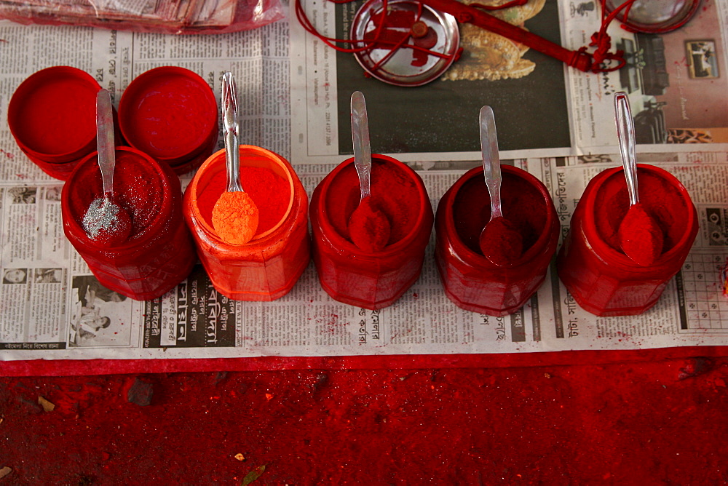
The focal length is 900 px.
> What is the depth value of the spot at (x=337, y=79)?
783 mm.
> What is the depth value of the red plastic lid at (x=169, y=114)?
747 mm.
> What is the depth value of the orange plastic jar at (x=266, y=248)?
652 mm.
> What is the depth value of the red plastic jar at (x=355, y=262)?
657 mm.
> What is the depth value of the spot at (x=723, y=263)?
747 mm.
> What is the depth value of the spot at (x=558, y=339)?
737 mm.
